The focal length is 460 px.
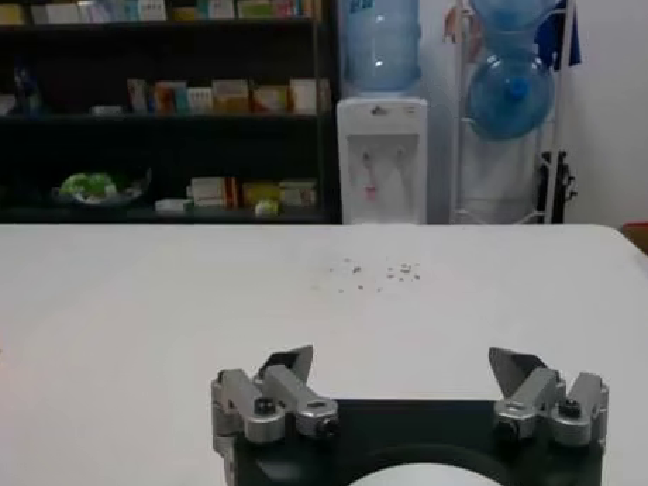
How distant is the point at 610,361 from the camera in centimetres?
33.0

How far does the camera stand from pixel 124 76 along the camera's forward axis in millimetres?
2015

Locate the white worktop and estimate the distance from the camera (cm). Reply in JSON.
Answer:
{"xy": [389, 317], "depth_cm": 41.8}

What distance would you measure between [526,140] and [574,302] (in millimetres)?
1544

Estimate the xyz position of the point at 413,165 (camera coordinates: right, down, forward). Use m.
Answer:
(0.306, -0.263, 1.542)

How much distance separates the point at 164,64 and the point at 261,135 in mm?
480

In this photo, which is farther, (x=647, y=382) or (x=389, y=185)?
(x=389, y=185)

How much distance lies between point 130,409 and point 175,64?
187.4 centimetres

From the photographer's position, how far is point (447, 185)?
1892 mm

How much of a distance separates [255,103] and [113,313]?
150.8 cm

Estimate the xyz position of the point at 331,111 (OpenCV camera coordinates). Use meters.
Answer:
(0.036, -0.508, 1.802)

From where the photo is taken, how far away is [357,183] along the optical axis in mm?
1601

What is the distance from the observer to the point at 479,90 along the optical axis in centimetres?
143.8

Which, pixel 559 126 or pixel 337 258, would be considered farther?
pixel 559 126

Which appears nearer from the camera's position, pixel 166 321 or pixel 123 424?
pixel 123 424

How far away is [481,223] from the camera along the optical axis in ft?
5.859

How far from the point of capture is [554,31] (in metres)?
1.342

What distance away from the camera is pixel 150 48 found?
194.6 cm
